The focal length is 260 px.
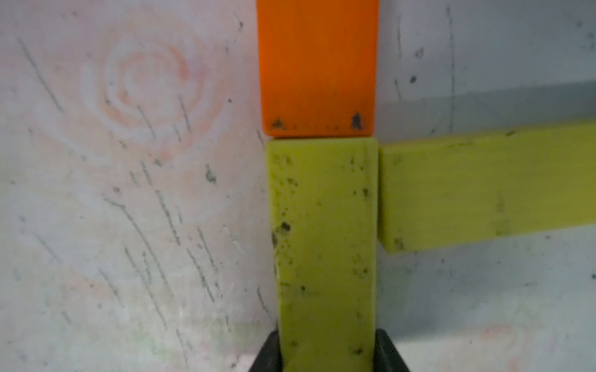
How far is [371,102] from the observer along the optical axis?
0.212ft

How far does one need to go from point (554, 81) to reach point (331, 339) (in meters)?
0.101

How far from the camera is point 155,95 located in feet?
0.265

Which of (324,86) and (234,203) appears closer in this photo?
(324,86)

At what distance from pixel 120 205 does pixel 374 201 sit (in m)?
0.078

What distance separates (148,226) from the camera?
8.9 centimetres

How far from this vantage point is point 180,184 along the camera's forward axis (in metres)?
0.086

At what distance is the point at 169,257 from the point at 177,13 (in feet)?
0.225

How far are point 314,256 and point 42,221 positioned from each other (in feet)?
0.282

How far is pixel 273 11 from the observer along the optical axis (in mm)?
62

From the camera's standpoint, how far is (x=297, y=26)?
0.063 m

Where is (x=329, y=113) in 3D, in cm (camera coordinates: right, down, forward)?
(0.8, -1.7, 6.6)

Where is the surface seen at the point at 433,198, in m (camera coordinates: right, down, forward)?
(0.038, 0.003, 0.069)

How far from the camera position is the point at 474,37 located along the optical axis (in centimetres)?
7.2

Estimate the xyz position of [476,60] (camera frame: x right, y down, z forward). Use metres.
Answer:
(0.053, -0.035, 0.074)

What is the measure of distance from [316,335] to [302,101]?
6.1 cm

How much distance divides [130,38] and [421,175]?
8.7cm

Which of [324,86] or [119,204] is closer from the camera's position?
[324,86]

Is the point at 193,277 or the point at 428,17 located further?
the point at 193,277

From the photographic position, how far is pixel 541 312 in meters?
0.093

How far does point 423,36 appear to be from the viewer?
7.2 cm
